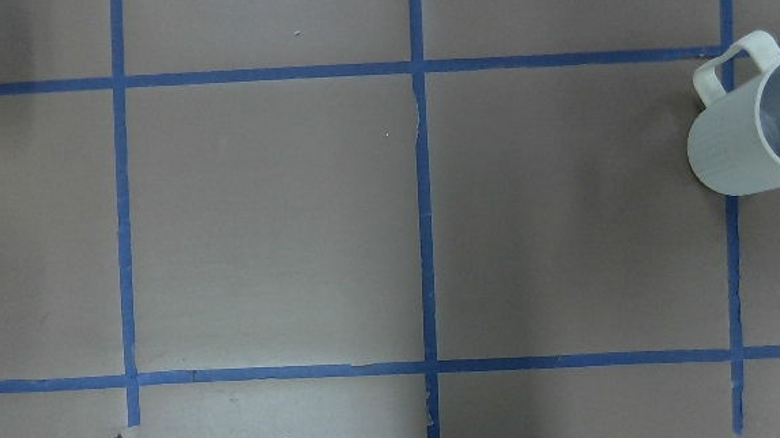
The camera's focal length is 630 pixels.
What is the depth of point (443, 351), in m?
0.498
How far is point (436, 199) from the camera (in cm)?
49.7
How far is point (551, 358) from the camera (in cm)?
49.5
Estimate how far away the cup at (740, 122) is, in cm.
44.7
